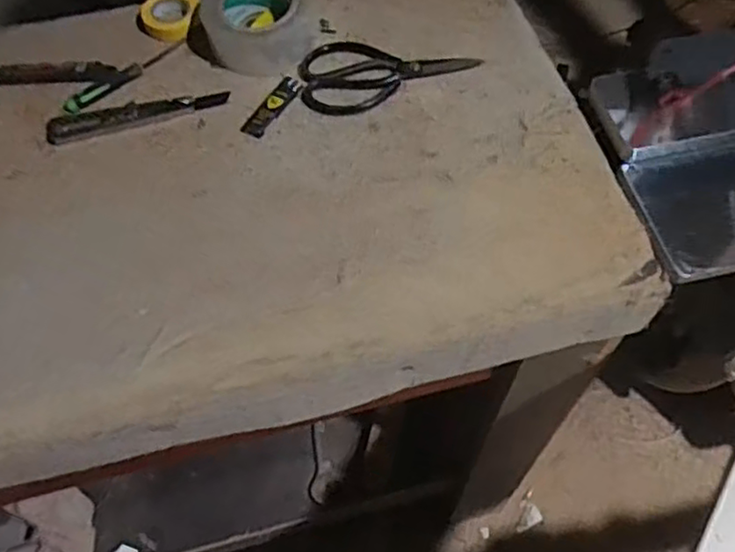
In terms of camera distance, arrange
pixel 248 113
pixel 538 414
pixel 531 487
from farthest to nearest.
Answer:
pixel 531 487 → pixel 538 414 → pixel 248 113

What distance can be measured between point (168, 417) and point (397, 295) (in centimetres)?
21.9

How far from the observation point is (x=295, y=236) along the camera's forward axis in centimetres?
63.8

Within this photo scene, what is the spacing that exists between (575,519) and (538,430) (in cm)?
54.5

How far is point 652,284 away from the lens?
0.63 m

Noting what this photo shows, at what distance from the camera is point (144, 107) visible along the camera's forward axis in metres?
0.71

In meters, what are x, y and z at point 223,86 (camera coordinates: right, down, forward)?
(-0.152, -0.200, 0.735)

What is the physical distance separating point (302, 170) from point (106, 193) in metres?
0.19

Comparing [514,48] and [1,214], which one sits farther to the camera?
[514,48]

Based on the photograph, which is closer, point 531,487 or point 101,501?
point 101,501

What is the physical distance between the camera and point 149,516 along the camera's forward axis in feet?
3.55

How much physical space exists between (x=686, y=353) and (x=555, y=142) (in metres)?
0.95

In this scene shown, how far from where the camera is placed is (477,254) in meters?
0.64

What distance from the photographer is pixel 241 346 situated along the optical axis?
0.59 m

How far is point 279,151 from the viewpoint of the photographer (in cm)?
69.4

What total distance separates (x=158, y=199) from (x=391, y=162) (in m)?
0.23

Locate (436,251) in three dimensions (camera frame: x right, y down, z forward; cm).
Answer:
(6.4, -2.2, 64.3)

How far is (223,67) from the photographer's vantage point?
0.75 metres

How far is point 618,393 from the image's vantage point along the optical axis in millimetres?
1530

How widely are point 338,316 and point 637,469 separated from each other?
3.659ft

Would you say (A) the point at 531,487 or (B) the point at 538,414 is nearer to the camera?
(B) the point at 538,414

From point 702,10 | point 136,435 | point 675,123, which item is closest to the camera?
point 136,435

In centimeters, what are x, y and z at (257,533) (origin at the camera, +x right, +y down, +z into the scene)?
(-17.5, 41.1, 111.0)
